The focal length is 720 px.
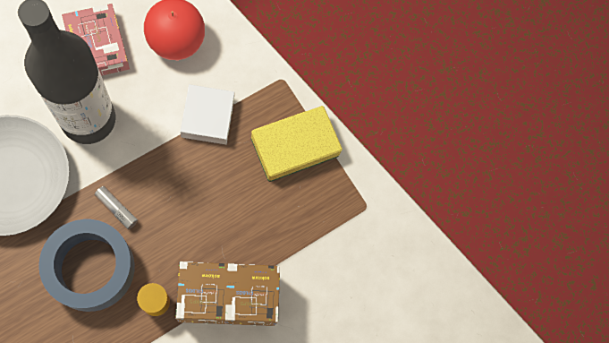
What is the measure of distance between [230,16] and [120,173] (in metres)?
0.280

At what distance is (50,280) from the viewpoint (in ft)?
2.883

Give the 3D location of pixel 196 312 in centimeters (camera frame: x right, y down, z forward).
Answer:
(-13.0, 16.9, 86.3)

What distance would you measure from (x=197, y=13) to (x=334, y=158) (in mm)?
270

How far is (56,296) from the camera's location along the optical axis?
874 millimetres

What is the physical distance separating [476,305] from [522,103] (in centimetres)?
99.0

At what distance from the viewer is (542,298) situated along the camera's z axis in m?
1.718

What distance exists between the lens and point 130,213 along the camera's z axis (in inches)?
37.24

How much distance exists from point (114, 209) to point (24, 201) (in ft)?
0.398

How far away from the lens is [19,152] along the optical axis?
96.2 centimetres

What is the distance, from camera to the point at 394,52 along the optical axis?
1.849 meters

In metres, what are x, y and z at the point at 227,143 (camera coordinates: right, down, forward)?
(-0.107, -0.038, 1.002)

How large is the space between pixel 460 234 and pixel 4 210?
1110 millimetres

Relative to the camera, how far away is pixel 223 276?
2.883 feet

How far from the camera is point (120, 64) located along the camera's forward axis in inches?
39.19

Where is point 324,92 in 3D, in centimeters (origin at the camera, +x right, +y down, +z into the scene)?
(4.8, -19.4, 179.8)

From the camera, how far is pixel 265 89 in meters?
1.031
